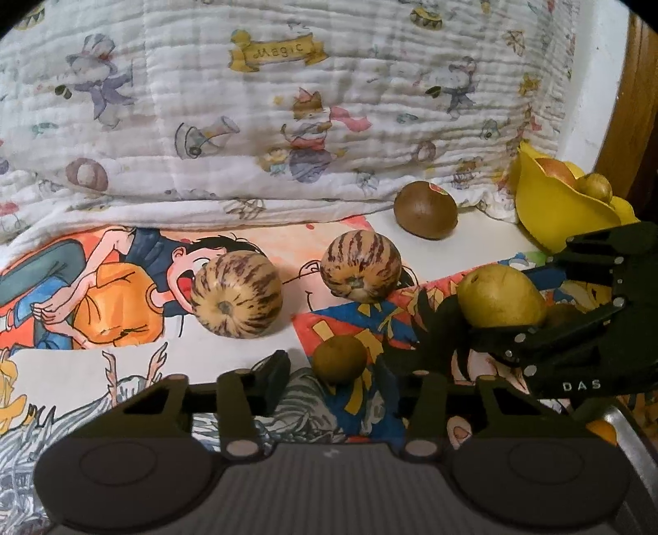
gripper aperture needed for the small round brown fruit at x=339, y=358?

31 millimeters.

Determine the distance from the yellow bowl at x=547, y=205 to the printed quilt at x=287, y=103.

292 millimeters.

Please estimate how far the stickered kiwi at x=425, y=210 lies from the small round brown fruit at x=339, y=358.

178 millimeters.

